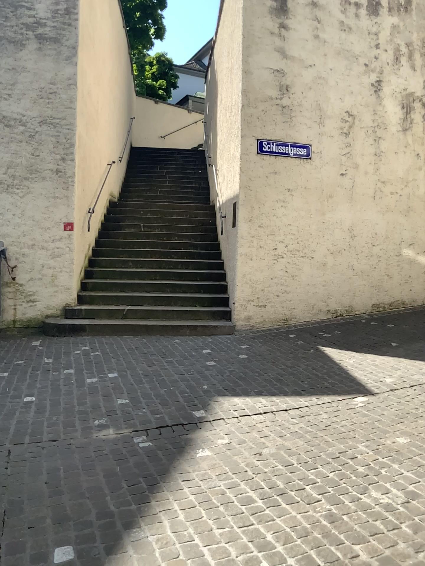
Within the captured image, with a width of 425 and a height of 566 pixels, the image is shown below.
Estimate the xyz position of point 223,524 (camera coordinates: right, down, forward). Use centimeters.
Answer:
(5, 119, 231)

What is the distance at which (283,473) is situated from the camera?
283 cm

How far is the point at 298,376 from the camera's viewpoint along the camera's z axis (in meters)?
4.82

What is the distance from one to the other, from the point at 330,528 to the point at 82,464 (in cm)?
157

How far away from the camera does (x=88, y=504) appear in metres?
2.52

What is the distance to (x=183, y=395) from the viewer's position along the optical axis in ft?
14.2

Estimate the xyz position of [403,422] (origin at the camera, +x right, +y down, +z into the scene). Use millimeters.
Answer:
(1445, 1076, 3596)

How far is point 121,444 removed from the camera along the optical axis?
3301 millimetres

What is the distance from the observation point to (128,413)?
12.8 feet

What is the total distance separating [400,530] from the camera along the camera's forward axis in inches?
89.6

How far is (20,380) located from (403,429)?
3518 mm

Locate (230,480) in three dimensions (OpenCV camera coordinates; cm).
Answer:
(10, 117, 277)

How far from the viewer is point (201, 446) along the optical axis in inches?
128

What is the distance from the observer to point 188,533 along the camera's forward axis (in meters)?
2.24
